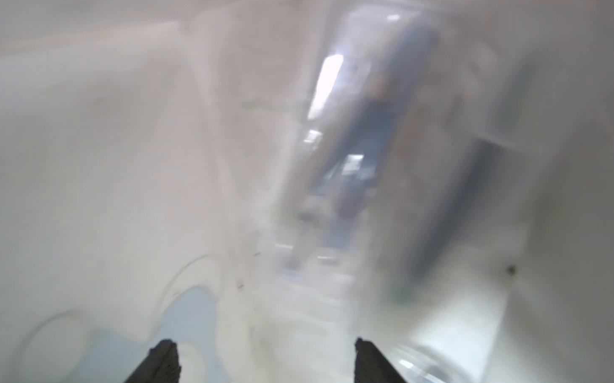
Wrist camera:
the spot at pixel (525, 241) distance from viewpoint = 12.6 centimeters
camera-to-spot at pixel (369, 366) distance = 8.6 centimeters
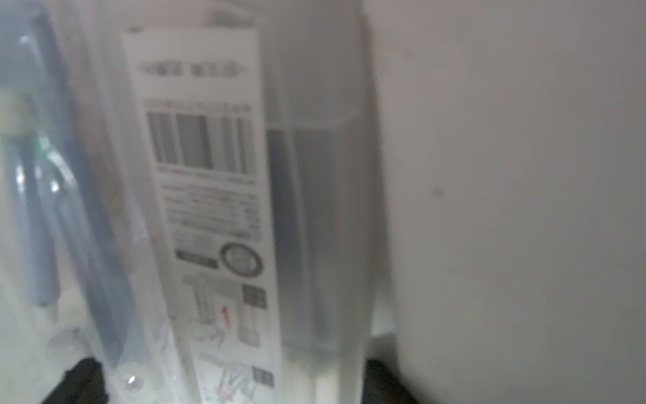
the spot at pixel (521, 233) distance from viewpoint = 6.6 centimeters
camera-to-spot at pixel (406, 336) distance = 9.5 centimeters
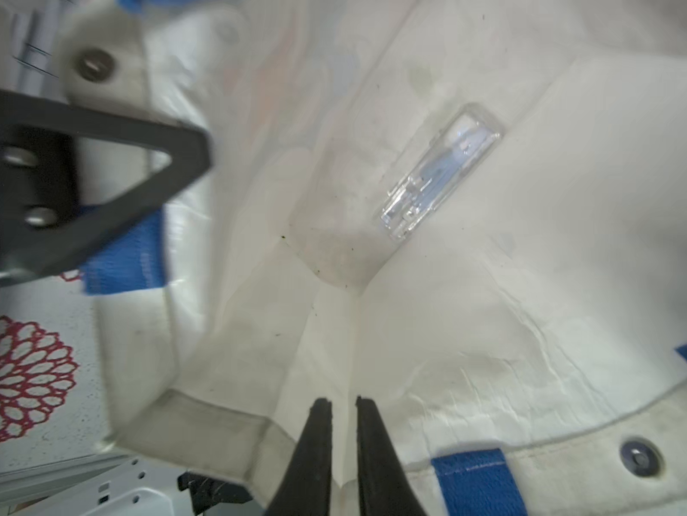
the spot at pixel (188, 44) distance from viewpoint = 10.9 centimeters
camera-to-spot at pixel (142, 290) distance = 13.8 centimeters
